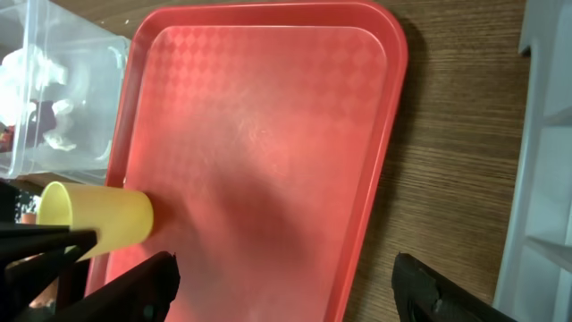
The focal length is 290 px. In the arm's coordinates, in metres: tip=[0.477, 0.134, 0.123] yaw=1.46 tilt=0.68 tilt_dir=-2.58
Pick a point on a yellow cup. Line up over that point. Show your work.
Yellow cup: at (105, 209)
Going straight down, the gripper lands at: (359, 225)
Offset right in the picture ≈ -0.226 m
Offset up in the picture ≈ 0.003 m
Picture right, in the arm's axes = (cos(yaw), sin(yaw)) = (cos(1.46), sin(1.46)) = (0.111, 0.994)
Picture up, in the arm's axes = (-sin(yaw), cos(yaw)) = (-0.994, 0.111)
Move = offset right * picture right + offset up * picture up = -0.226 * (0.111, 0.994) + 0.003 * (-0.994, 0.111) = (-0.028, -0.224) m
Goal = tip + move = (0.477, 0.134) + (-0.028, -0.224) = (0.449, -0.090) m
Length of the move = sqrt((-0.028)^2 + (-0.224)^2) = 0.226 m
Lined up before the move (within 0.02 m)? 0.226 >= 0.02, so no
